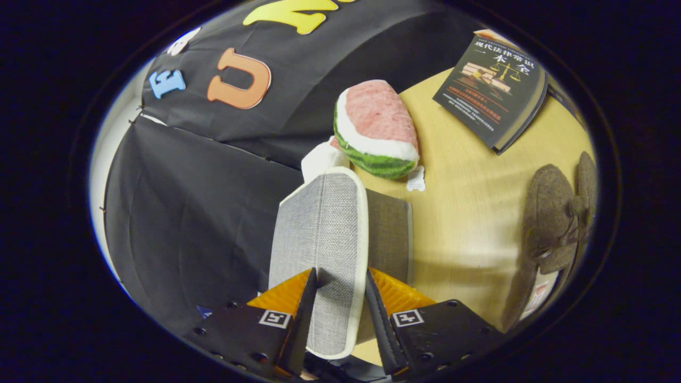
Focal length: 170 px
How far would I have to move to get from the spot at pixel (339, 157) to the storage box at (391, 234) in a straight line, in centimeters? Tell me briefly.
It's about 25.7 centimeters.
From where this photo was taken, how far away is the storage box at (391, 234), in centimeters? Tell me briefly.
Close to 21.6 centimeters.
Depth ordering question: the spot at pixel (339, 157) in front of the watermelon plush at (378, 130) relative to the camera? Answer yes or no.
No.
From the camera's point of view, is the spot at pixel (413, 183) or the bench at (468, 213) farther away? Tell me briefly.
That would be the spot at pixel (413, 183).
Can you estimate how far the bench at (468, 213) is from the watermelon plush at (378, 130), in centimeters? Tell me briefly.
Straight line: 20.1 centimeters.
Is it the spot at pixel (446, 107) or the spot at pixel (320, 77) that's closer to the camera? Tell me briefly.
The spot at pixel (446, 107), by the look of it.
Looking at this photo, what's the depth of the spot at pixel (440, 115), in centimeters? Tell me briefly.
28.2 centimeters, roughly.
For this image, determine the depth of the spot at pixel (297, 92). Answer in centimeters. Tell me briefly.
It's about 50.6 centimeters away.
